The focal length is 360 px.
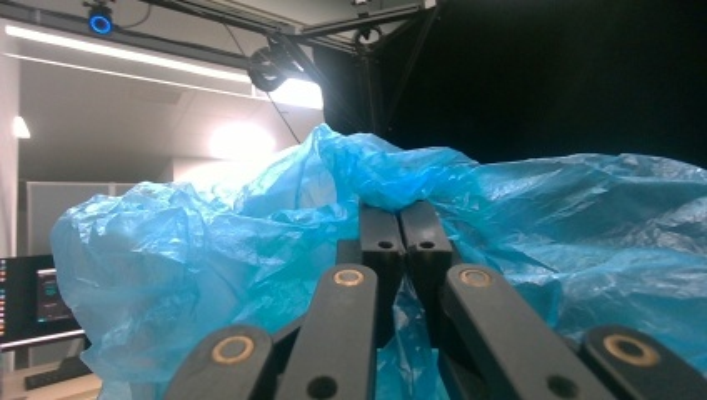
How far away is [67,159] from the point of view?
3.16 m

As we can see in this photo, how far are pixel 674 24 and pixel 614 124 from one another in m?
0.30

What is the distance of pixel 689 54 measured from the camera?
1.03 metres

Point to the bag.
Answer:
(534, 225)

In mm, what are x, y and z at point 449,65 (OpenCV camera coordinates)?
(420, -580, 1563)

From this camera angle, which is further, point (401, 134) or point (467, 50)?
point (401, 134)

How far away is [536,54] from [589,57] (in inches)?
6.97

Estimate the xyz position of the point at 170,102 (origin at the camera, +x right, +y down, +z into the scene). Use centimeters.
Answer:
(-147.4, -78.5, 291.2)

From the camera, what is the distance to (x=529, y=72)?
133.3 centimetres

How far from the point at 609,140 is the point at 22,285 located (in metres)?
2.22

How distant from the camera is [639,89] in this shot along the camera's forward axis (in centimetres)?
111.0

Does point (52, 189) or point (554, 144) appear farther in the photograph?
point (52, 189)

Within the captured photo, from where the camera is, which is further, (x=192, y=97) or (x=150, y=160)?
(x=150, y=160)

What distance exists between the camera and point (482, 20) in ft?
4.75

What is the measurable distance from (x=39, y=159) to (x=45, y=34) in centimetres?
160.6

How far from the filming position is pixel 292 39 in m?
1.71

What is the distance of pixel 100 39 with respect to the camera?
2010 mm

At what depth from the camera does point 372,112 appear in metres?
1.80
